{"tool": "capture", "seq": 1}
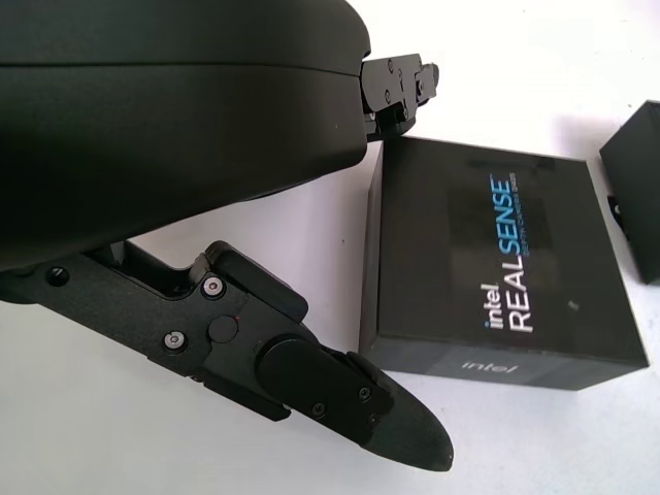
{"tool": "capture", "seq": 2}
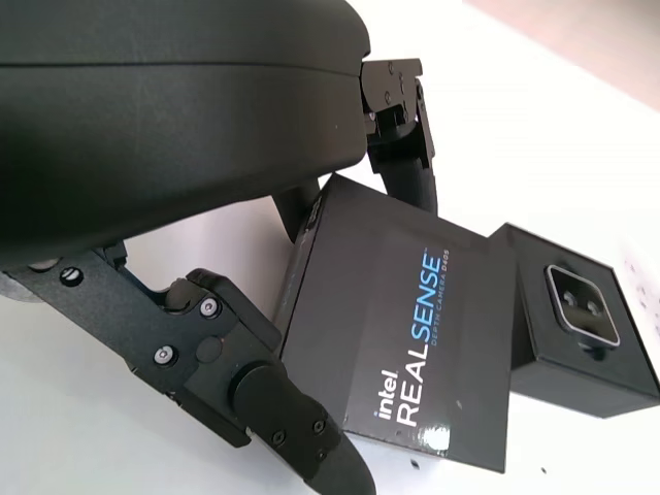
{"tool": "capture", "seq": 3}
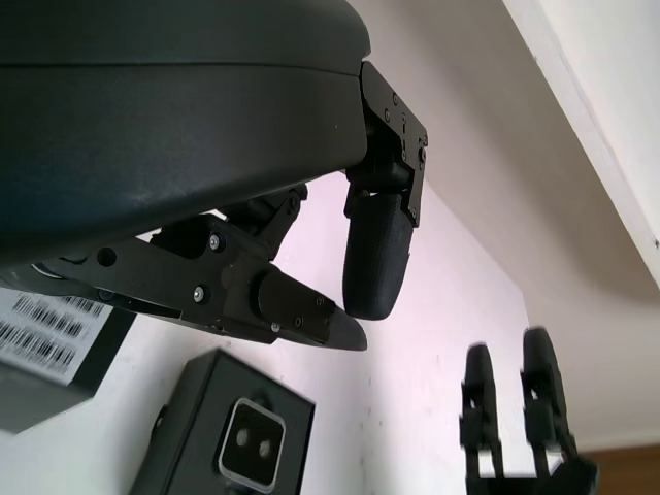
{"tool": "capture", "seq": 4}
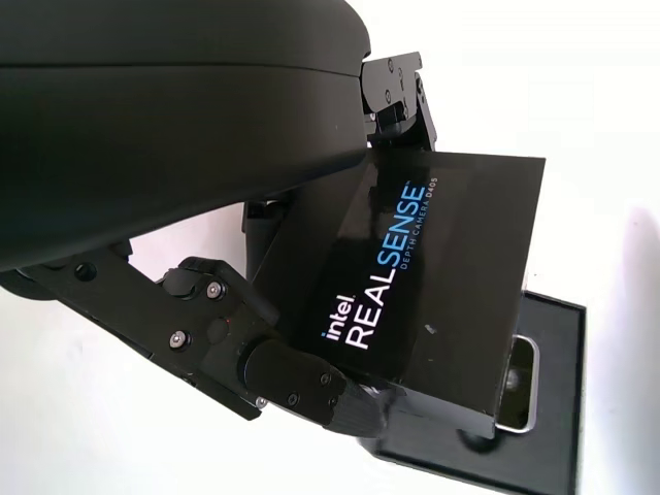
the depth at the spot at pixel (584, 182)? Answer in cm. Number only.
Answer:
25.1
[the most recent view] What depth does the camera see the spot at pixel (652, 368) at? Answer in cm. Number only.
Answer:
22.2
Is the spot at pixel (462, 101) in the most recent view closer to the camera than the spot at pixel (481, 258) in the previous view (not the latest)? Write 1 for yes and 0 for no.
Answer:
1
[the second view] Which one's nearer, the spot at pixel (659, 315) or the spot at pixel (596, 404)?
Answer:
spot at pixel (596, 404)
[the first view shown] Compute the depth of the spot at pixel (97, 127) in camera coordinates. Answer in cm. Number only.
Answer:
4.9
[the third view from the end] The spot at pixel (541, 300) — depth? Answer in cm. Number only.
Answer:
20.3
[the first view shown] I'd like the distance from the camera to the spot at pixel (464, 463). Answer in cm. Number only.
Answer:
15.1
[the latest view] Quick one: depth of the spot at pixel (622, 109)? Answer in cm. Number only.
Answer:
26.7
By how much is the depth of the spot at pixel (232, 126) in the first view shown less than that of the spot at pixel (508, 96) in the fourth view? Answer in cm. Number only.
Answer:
20.9
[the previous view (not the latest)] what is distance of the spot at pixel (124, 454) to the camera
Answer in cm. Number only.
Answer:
20.3
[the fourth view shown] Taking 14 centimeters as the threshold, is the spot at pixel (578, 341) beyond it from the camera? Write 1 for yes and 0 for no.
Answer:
1
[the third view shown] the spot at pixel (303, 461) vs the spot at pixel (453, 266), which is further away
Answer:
spot at pixel (453, 266)
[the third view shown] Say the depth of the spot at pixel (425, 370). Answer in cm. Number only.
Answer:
41.6
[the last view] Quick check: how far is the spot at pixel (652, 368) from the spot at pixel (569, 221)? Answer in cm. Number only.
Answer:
9.2
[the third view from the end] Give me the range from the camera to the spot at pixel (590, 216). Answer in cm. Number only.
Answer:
32.1
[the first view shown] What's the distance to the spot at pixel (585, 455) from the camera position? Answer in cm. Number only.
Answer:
15.5
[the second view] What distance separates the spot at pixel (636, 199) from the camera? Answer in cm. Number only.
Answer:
35.8
